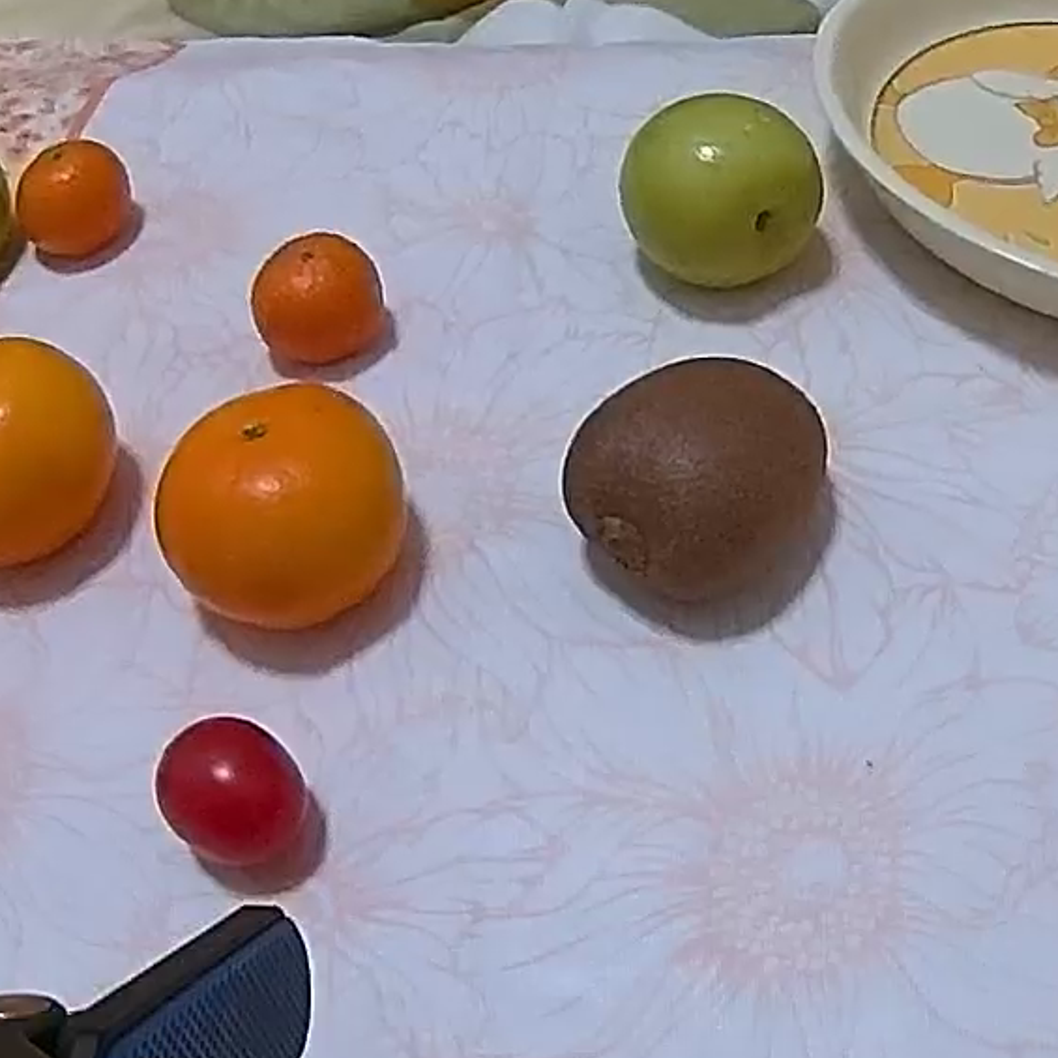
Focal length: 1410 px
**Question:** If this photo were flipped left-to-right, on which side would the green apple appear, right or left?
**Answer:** left

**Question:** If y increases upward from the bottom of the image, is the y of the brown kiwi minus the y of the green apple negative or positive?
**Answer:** negative

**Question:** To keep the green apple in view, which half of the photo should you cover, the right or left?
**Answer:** left

